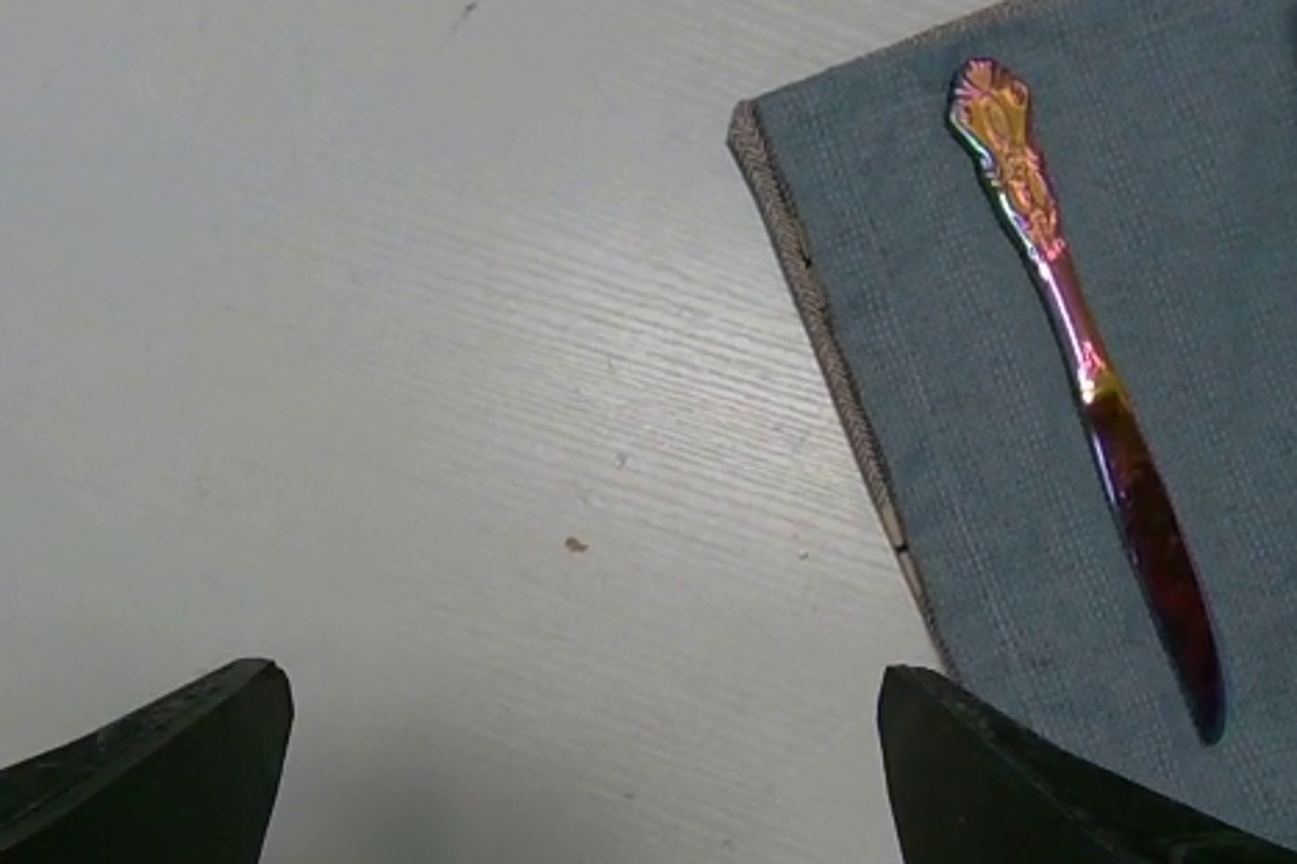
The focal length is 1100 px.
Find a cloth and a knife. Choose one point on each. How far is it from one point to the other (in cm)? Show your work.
Cloth: pixel (1209, 129), depth ≈ 34.3 cm
Knife: pixel (987, 112), depth ≈ 34.0 cm
Offset across the image ≈ 7.2 cm
Depth offset = 34.3 - 34.0 = 0.3 cm
Total distance = sqrt(offset across the image^2 + depth offset^2) = sqrt(7.2^2 + 0.3^2) = 7.2 cm
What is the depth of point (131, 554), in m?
0.336
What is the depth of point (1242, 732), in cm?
34.2
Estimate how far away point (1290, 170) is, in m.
0.344
